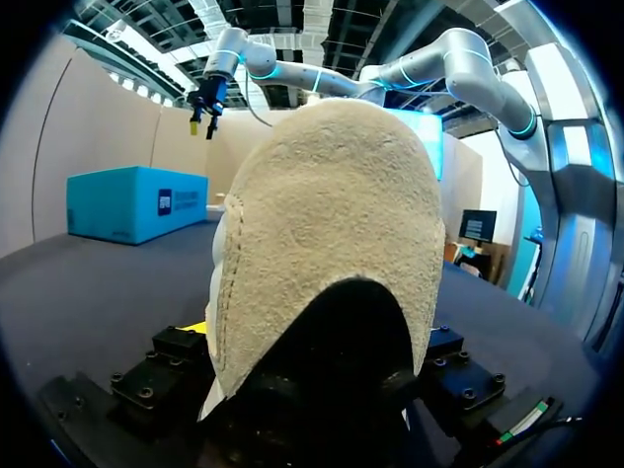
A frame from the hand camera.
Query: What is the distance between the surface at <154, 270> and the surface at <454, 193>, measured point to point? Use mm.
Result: 2749 mm
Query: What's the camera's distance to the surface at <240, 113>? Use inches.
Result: 86.6 in
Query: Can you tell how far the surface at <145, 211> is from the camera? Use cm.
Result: 29.3 cm
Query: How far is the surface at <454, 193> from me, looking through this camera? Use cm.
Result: 208.0 cm
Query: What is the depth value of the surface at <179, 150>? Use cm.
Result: 199.1 cm
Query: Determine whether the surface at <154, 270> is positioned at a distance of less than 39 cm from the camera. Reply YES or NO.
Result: YES
